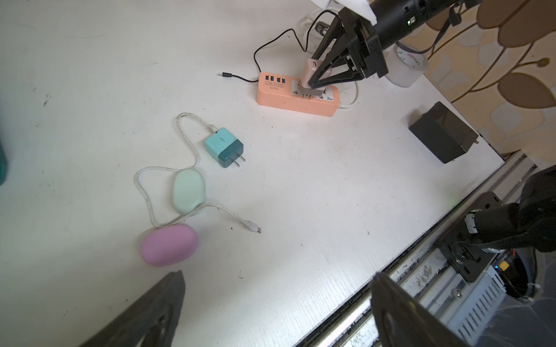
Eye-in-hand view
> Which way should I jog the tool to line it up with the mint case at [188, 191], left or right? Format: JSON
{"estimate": "left"}
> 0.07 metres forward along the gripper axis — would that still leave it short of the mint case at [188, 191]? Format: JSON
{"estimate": true}
